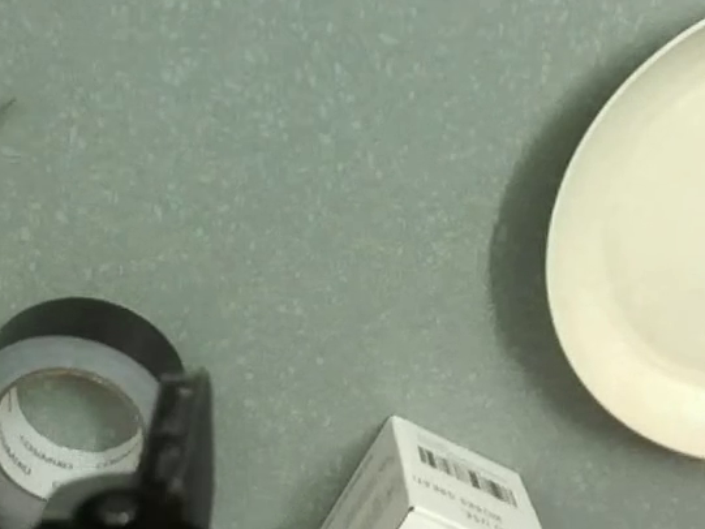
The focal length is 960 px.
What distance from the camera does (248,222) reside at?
499 millimetres

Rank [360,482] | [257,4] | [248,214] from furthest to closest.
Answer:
[360,482] > [248,214] > [257,4]

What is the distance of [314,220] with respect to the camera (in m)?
0.501

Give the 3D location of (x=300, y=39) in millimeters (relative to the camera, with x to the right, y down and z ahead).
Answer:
(-26, -110, 469)

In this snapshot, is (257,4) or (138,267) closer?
(257,4)

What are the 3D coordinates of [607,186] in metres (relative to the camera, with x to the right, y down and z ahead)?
(0.128, -0.039, 0.498)

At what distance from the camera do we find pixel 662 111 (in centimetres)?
48.9

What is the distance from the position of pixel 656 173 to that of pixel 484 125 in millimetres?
92

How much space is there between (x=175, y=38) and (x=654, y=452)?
0.356 meters

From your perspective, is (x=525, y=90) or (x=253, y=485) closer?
(x=525, y=90)

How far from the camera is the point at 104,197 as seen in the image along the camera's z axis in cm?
48.8

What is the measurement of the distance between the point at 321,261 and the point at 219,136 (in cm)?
8.6

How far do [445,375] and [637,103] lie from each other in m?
0.175

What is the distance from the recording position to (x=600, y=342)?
51.7 centimetres

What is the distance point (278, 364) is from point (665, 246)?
0.214m

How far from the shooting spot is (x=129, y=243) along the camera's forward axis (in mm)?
498

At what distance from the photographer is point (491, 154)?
1.629ft

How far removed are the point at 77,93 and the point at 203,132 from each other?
0.065 metres

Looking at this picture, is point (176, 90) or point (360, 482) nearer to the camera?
point (176, 90)

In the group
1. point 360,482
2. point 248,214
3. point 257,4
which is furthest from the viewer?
point 360,482

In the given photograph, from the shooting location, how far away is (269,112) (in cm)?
48.0

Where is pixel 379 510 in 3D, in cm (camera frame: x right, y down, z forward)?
(1.4, 12.7, 49.1)

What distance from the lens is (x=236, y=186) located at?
1.613 feet
